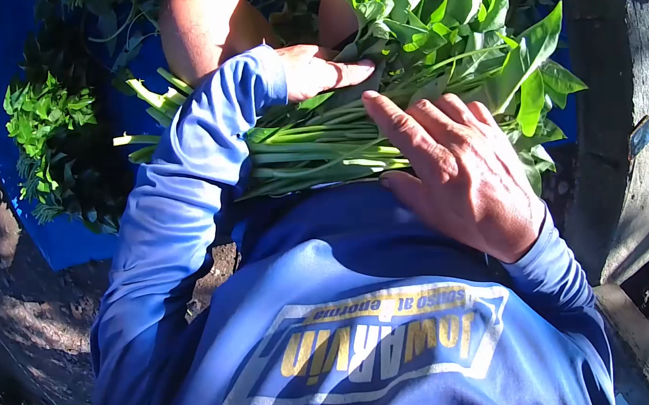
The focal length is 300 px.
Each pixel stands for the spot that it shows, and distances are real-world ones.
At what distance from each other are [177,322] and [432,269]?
9.27 inches

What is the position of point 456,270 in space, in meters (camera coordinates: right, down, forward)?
(0.119, 0.064, 0.244)

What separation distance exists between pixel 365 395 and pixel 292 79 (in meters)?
0.25

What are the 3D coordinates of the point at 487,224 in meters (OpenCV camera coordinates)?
(0.123, 0.018, 0.199)

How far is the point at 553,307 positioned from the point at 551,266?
5.0cm

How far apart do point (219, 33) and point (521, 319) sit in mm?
402

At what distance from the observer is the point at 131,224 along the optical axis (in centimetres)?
22.8

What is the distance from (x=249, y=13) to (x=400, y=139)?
9.62 inches

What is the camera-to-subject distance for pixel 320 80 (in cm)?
25.7

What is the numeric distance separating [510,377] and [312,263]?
17.9 centimetres

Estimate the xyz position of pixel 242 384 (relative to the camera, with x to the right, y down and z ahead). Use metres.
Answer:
(-0.054, 0.120, 0.160)

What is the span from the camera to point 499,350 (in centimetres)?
15.9

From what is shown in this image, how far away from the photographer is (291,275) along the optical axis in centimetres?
23.0

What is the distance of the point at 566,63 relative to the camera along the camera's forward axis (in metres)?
0.57

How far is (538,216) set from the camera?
19.2 centimetres

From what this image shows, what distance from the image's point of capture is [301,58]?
0.816 feet

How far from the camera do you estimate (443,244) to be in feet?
0.82

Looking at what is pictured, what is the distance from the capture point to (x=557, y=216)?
81.1cm
